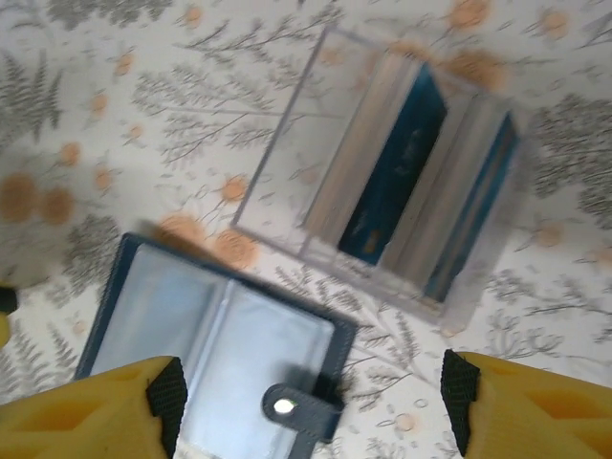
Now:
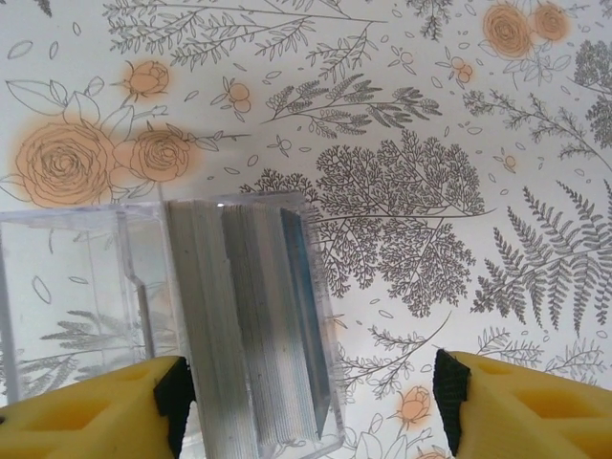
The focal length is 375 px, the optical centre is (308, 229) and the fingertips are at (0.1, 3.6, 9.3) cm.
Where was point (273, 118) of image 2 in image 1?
[587, 44]
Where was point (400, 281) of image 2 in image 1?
out of view
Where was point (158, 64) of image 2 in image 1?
out of view
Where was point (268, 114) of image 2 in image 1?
[582, 40]
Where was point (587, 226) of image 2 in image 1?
out of view
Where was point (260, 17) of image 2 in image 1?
out of view
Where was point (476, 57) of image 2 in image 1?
out of view
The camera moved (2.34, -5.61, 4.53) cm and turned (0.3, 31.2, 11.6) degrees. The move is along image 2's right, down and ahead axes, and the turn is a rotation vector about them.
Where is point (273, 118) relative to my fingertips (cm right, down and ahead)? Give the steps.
Same point in image 1: (587, 44)
Lens distortion: small
Corrected for the turn = (587, 44) rotated by (-0.3, -31.2, -11.6) degrees = (312, 54)
Shift in y = 54 − 118 = -64 px
Pixels from centre = 54 − 229 = -175 px
Depth = (focal length × move down − pixels from centre × move ahead) / shift = (375 × (-5.61) − (-175) × 4.53) / (-64) = (-2103.75 − (-792.75)) / (-64) = -1311 / (-64) = 20.5 cm
Right of the camera = (x − centre x) × depth / focal length = (273 − 308) × 20.5 / 375 = -1.9 cm
Down from the camera = (y − centre y) × depth / focal length = (118 − 229) × 20.5 / 375 = -6.1 cm
Offset = (right, down, depth) − fingertips = (-1.9, -6.1, 20.5) − (0.1, 3.6, 9.3) = (-2.0, -9.7, 11.2) cm
Would the fingertips close on that exact spot? no
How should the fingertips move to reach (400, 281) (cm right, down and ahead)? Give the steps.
Same point in image 1: out of view, so can't triangulate
Estimated depth ≈ 20.9 cm
Right of the camera = (x − centre x) × depth / focal length = (400 − 308) × 20.9 / 375 = 5.1 cm
Down from the camera = (y − centre y) × depth / focal length = (281 − 229) × 20.9 / 375 = 2.9 cm
Offset = (right, down, depth) − fingertips = (5.1, 2.9, 20.9) − (0.1, 3.6, 9.3) = (5.0, -0.7, 11.6) cm
Would the fingertips close on that exact spot? no
